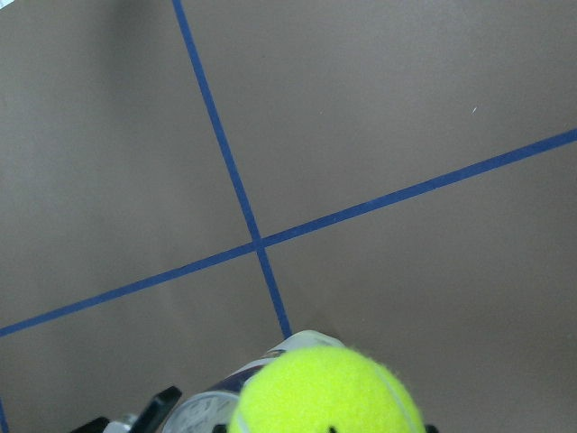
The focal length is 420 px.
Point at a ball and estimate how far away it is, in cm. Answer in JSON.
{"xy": [323, 388], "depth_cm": 12.6}
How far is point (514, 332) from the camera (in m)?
0.369
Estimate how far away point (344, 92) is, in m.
0.413
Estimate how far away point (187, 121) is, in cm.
46.0
